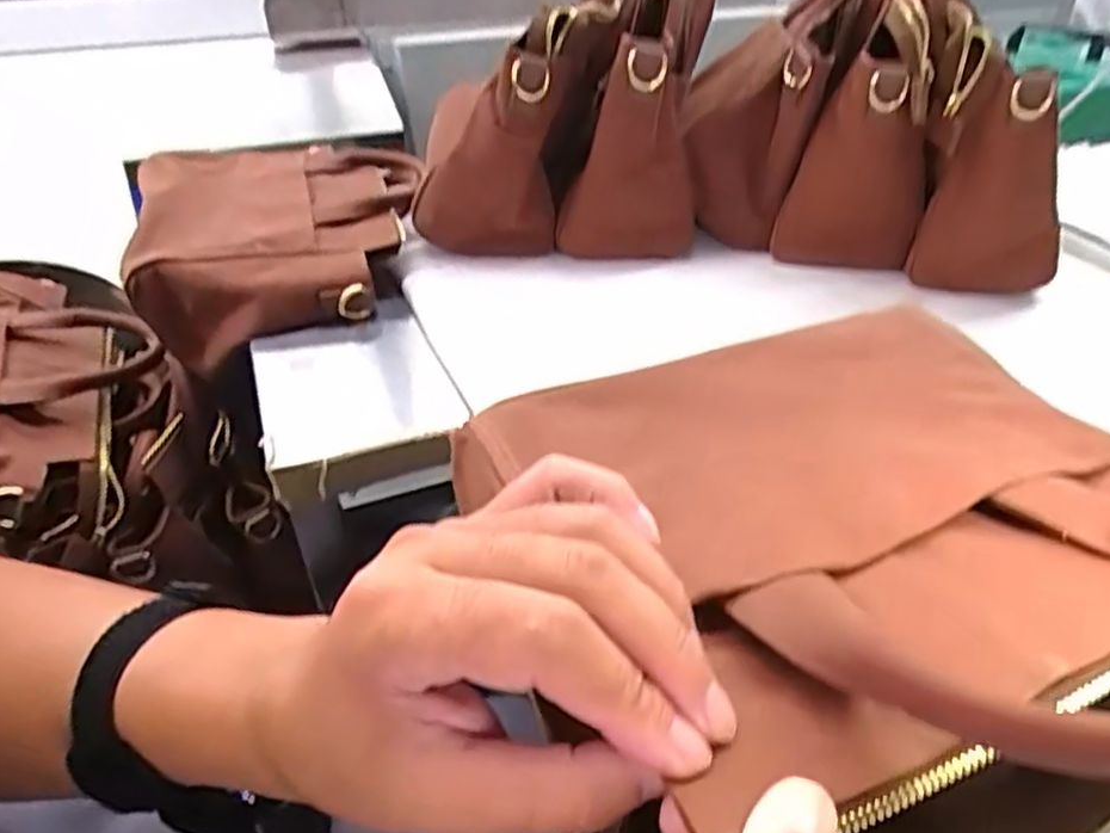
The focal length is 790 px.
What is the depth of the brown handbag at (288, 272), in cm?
70.6
